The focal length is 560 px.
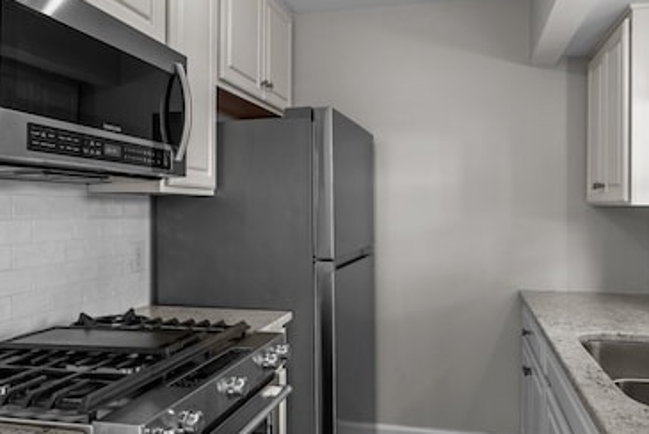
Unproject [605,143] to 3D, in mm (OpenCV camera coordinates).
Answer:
(1293, -340, 2493)

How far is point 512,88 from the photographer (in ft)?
9.82

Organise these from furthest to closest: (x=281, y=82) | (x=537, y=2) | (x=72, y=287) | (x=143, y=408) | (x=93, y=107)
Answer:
(x=281, y=82), (x=537, y=2), (x=72, y=287), (x=93, y=107), (x=143, y=408)

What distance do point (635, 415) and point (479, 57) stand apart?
227cm

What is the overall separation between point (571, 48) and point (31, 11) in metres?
2.46

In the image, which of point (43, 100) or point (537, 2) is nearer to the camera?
point (43, 100)

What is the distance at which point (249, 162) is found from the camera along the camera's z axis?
230 centimetres

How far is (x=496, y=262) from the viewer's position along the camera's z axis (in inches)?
119

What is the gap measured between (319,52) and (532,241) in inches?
63.6

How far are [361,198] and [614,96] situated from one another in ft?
4.07

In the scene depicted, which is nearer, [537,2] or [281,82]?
[537,2]

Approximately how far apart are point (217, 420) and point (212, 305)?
0.91m

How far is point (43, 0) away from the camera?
4.20 ft

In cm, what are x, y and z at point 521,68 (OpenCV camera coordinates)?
(108, -81, 298)

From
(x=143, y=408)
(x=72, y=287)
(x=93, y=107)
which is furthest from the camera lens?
(x=72, y=287)

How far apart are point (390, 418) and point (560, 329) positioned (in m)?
1.46

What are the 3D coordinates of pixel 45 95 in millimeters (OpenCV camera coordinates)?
(-638, -282, 1310)

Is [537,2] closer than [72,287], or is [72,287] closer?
[72,287]

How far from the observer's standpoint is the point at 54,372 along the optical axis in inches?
55.1

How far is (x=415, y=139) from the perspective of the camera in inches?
123

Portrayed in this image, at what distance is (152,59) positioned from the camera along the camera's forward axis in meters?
1.67

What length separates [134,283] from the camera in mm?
2370

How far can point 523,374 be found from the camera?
111 inches
